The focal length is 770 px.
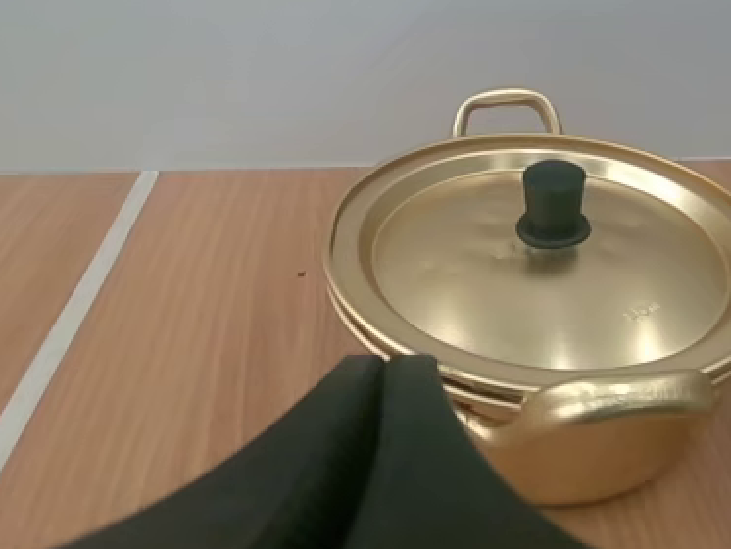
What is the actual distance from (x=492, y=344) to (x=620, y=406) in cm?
5.8

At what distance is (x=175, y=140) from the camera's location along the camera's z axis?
1.609 feet

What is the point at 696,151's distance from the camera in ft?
1.572

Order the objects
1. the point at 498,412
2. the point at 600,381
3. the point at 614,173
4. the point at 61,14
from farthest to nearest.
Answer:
the point at 61,14 → the point at 614,173 → the point at 498,412 → the point at 600,381

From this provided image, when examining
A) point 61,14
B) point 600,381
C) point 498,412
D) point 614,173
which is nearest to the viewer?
point 600,381

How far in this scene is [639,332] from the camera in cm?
23.8

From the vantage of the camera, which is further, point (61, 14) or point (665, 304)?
point (61, 14)

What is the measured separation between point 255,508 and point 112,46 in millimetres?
433

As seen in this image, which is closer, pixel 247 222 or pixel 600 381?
pixel 600 381

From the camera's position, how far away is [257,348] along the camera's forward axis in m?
0.357

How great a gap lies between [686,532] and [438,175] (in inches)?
6.74

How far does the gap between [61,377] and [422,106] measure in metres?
0.250

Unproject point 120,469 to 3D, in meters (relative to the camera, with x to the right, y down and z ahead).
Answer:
(-0.089, 0.071, 0.305)

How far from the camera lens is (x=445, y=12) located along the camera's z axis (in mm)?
429

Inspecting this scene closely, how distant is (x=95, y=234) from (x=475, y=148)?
226 millimetres

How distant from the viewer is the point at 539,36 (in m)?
0.435

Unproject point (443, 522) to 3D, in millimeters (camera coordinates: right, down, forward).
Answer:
(7, 22, 69)

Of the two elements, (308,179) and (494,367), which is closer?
(494,367)

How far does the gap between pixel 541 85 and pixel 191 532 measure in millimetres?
428

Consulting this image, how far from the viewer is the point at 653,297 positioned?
249mm

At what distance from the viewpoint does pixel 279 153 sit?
0.493 metres

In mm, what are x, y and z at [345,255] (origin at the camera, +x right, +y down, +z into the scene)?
(-6, -7, 285)

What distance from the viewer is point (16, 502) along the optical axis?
0.975 feet
